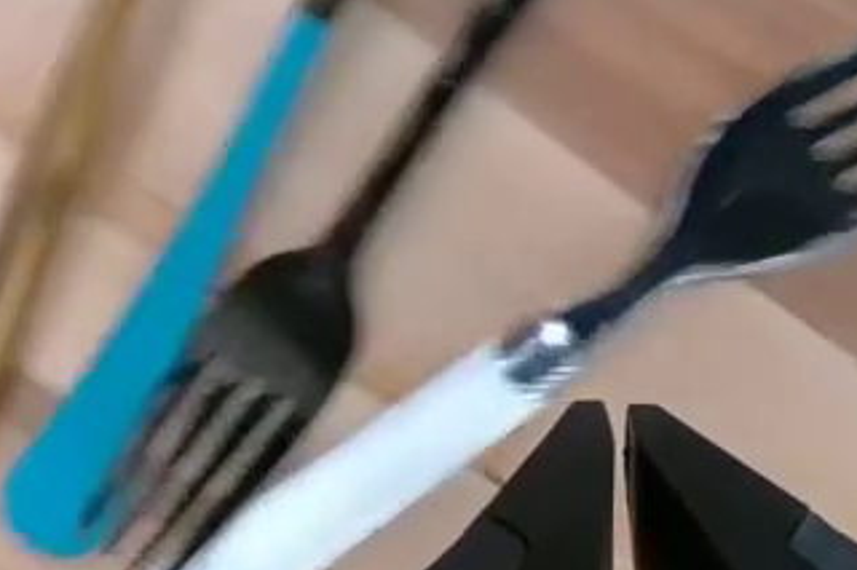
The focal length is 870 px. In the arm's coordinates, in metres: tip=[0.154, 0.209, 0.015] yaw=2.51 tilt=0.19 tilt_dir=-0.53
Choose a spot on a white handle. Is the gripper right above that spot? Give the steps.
White handle: pixel (346, 496)
Spot straight below the gripper: (649, 330)
Error right in the picture ≈ -0.051 m
Error up in the picture ≈ -0.034 m
Picture right, in the arm's axes = (cos(yaw), sin(yaw)) = (cos(2.51), sin(2.51)) = (-0.807, 0.590)
Picture up, in the arm's axes = (-sin(yaw), cos(yaw)) = (-0.590, -0.807)
Move = error right * picture right + error up * picture up = -0.051 * (-0.807, 0.590) + (-0.034) * (-0.590, -0.807) = (0.061, -0.003) m
New position = tip + move = (0.154, 0.209) + (0.061, -0.003) = (0.215, 0.206) m
Length of the move = sqrt(0.061^2 + (-0.003)^2) = 0.061 m
Lined up (within 0.02 m)? 0.061 >= 0.02, so no
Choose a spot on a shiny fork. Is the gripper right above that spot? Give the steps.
Shiny fork: pixel (823, 161)
Spot straight below the gripper: (649, 330)
Error right in the picture ≈ 0.023 m
Error up in the picture ≈ 0.029 m
Picture right, in the arm's axes = (cos(yaw), sin(yaw)) = (cos(2.51), sin(2.51)) = (-0.807, 0.590)
Picture up, in the arm's axes = (-sin(yaw), cos(yaw)) = (-0.590, -0.807)
Move = error right * picture right + error up * picture up = 0.023 * (-0.807, 0.590) + 0.029 * (-0.590, -0.807) = (-0.036, -0.010) m
New position = tip + move = (0.154, 0.209) + (-0.036, -0.010) = (0.118, 0.199) m
Length of the move = sqrt((-0.036)^2 + (-0.010)^2) = 0.037 m
Lined up (within 0.02 m)? 0.037 >= 0.02, so no
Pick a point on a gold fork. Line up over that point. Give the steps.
Gold fork: pixel (49, 191)
Spot straight below the gripper: (649, 330)
Error right in the picture ≈ -0.100 m
Error up in the picture ≈ 0.018 m
Picture right, in the arm's axes = (cos(yaw), sin(yaw)) = (cos(2.51), sin(2.51)) = (-0.807, 0.590)
Picture up, in the arm's axes = (-sin(yaw), cos(yaw)) = (-0.590, -0.807)
Move = error right * picture right + error up * picture up = -0.100 * (-0.807, 0.590) + 0.018 * (-0.590, -0.807) = (0.070, -0.074) m
New position = tip + move = (0.154, 0.209) + (0.070, -0.074) = (0.224, 0.135) m
Length of the move = sqrt(0.070^2 + (-0.074)^2) = 0.102 m
Lined up to begin with (within 0.02 m)? 0.102 >= 0.02, so no
